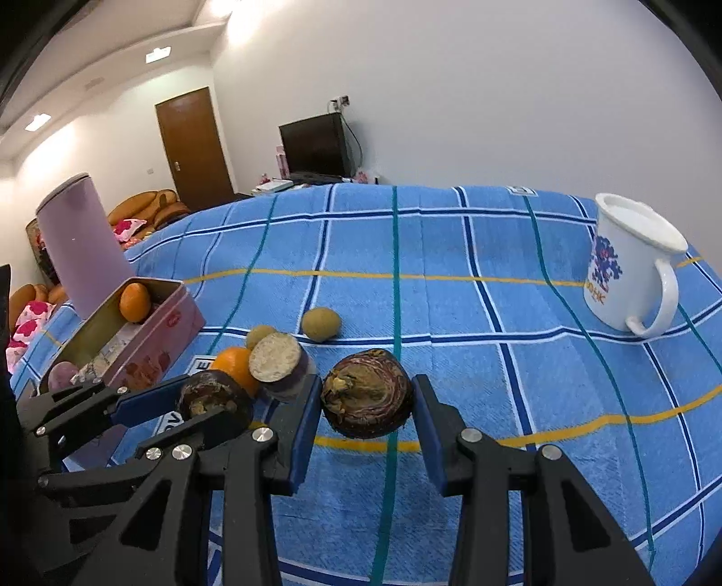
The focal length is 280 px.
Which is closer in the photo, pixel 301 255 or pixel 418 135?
pixel 301 255

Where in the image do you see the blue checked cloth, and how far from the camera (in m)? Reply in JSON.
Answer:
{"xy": [451, 316], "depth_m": 0.207}

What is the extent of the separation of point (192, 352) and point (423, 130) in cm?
141.9

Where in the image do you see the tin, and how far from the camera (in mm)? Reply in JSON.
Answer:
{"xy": [148, 342], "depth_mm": 179}

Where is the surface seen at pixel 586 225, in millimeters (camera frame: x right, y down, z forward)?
(254, -97, 229)

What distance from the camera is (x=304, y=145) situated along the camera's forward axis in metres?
1.720

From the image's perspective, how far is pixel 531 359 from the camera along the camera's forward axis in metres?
0.160

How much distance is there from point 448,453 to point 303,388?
6.1cm

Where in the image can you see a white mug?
(631, 275)

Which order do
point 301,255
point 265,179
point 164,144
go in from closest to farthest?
point 301,255 → point 265,179 → point 164,144

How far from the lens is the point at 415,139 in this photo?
4.035ft

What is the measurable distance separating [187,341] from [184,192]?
14.149 feet

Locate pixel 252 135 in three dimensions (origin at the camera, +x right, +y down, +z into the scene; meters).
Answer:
(-1.277, -1.990, 2.502)

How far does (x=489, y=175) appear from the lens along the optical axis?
41.76 inches

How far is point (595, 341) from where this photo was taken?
157 mm

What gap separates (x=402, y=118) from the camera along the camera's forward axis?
1.206 meters

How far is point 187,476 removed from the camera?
0.054 metres

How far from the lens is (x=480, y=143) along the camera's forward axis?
995 mm

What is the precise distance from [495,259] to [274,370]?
224 millimetres

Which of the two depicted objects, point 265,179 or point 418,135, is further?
point 265,179
